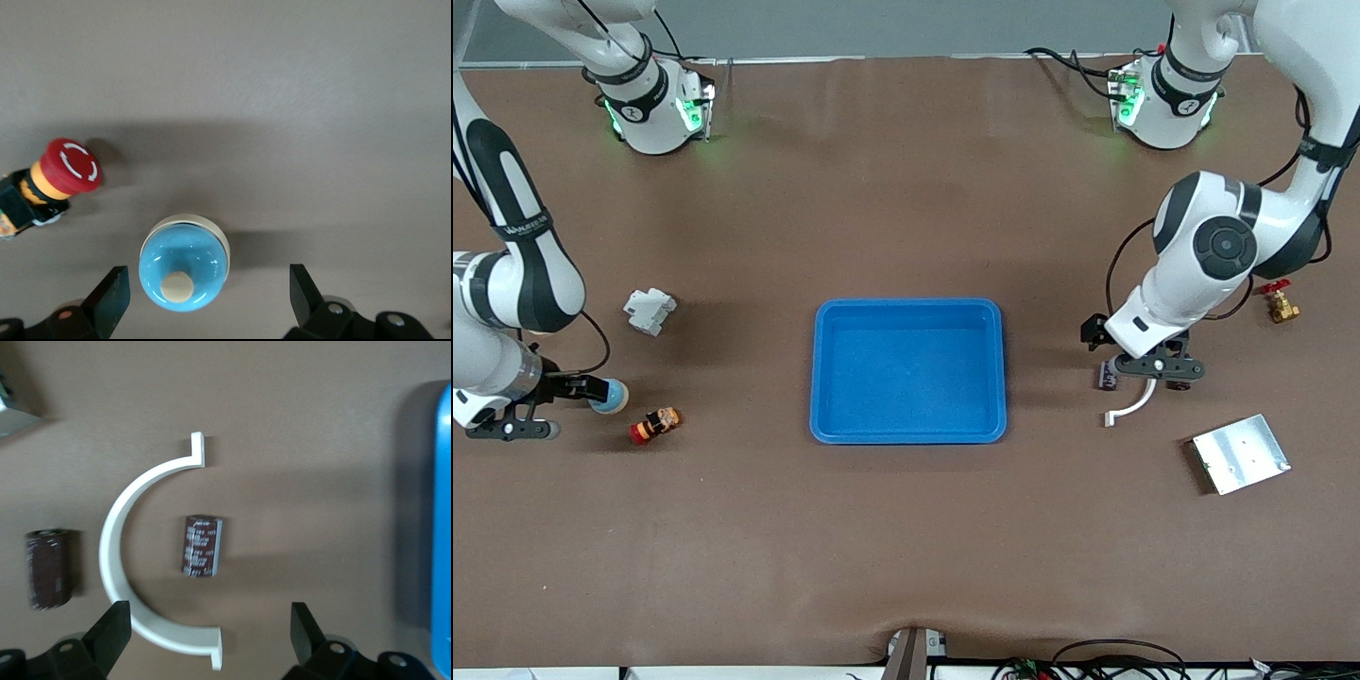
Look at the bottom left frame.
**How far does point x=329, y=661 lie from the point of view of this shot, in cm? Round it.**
About 10 cm.

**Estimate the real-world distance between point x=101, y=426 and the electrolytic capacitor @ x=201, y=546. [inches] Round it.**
About 5 in.

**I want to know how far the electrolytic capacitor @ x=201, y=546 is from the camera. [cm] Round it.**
About 21 cm.

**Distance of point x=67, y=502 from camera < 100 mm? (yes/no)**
No.

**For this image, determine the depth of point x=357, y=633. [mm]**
About 259 mm.

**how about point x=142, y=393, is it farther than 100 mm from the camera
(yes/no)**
Yes.

